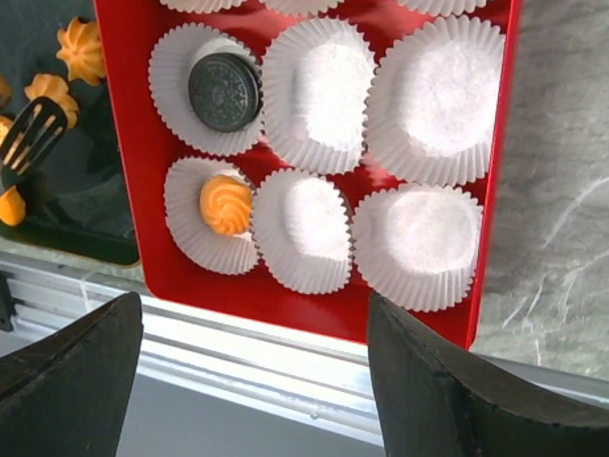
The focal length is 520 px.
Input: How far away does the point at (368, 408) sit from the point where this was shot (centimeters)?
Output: Depth: 38.1 cm.
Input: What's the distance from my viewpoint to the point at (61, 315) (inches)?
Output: The camera is 18.9 in from the point at (61, 315).
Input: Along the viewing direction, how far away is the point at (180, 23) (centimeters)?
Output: 30.5 cm or so.
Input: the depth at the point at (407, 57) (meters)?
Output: Approximately 0.264 m.
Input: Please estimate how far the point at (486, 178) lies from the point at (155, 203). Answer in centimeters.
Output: Straight line: 19.6 cm.
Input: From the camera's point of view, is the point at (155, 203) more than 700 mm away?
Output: No
